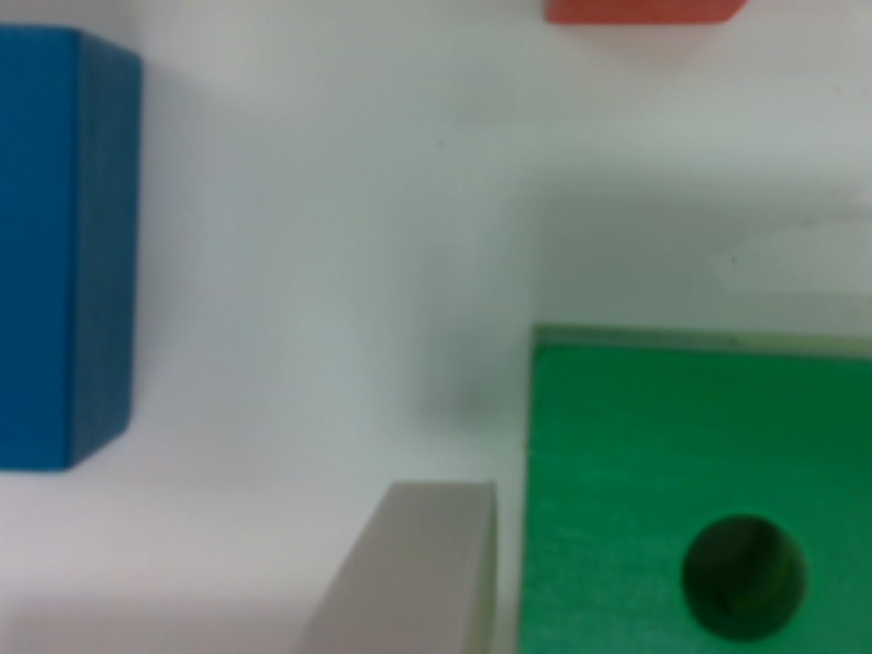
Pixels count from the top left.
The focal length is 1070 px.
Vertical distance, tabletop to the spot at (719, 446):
1.2 in.
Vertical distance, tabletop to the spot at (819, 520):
1.2 in.
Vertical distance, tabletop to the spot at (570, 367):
1.2 in.
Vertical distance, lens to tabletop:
6.6 in.
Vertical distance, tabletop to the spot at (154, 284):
0.0 in.
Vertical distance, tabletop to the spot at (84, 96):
1.0 in.
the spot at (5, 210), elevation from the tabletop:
1.1 in.
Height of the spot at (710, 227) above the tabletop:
0.0 in.
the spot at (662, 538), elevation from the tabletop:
1.2 in.
